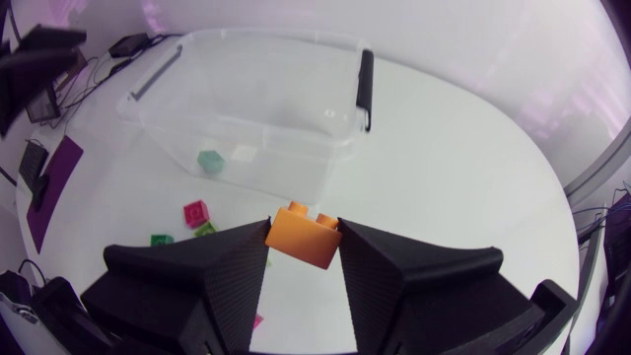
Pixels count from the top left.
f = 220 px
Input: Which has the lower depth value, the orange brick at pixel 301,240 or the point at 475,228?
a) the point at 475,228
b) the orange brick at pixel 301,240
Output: b)
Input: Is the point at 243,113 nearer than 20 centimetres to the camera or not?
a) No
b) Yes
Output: a)
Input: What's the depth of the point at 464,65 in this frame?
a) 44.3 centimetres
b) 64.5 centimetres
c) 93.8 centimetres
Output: a)
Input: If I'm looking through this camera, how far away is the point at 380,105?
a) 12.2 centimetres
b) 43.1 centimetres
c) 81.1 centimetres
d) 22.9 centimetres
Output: b)
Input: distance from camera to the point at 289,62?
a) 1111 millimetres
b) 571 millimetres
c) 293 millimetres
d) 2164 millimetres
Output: c)
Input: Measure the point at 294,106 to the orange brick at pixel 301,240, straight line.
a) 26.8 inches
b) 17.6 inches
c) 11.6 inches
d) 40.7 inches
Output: c)
